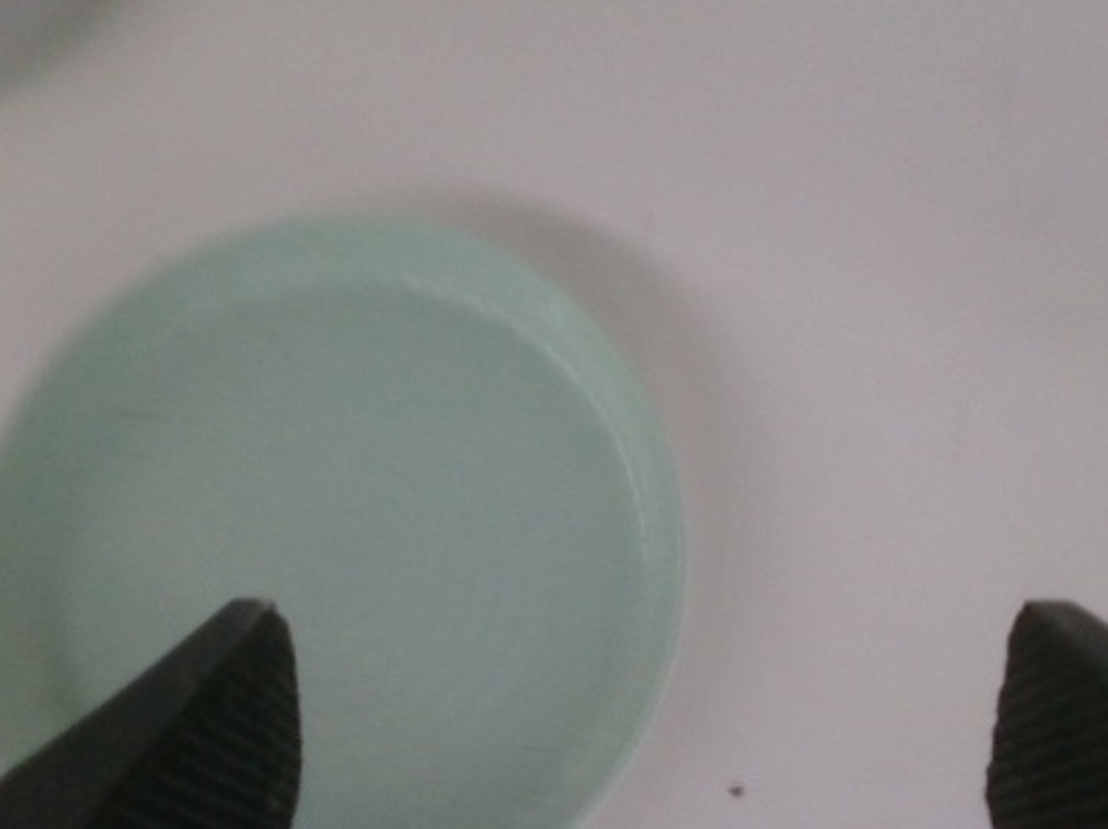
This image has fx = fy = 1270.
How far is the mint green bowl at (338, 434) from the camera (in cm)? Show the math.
Physical size ~ 18.7 cm
Opposite edges: (11, 428), (672, 640)
Size in pixels = sqrt((672 - 11)**2 + (640 - 428)**2) = 694 px
Depth = focal length * physical size / size in pixels = 1270 * 18.7 / 694 = 34.2 cm
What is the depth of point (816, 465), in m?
0.337
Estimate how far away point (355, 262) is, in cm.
36.3
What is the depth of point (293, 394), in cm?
35.8
